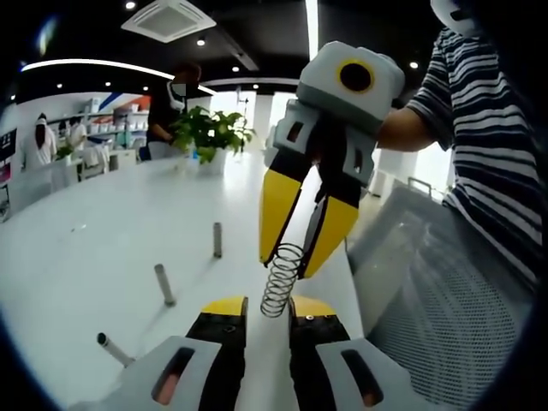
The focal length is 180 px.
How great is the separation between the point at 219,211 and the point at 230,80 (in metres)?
5.296

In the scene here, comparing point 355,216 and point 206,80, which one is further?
point 206,80

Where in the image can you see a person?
(175, 95)

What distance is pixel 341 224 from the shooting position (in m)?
0.094

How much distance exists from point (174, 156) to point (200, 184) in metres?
0.837

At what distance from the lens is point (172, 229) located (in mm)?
327

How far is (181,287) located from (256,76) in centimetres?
530.0

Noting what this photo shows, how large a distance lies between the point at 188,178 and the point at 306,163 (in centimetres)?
71.2

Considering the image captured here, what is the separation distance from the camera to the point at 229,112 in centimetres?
74.3

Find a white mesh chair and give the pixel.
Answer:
(428, 283)

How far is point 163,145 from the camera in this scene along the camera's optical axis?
1157 mm

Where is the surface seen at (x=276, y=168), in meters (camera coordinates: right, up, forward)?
(0.003, 0.025, 0.100)

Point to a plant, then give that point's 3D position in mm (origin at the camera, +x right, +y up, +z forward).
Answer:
[210,132], at (-270, 354, 716)

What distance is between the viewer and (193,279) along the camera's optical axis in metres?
0.222

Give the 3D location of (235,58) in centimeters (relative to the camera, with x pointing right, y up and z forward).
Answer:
(-86.3, 366.5, 310.5)

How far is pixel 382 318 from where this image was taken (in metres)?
0.189

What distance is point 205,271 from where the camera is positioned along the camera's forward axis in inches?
9.51

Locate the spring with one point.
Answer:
[282, 277]

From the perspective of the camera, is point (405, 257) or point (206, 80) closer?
point (405, 257)

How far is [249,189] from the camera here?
0.636 m

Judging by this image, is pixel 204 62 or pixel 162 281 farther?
pixel 204 62
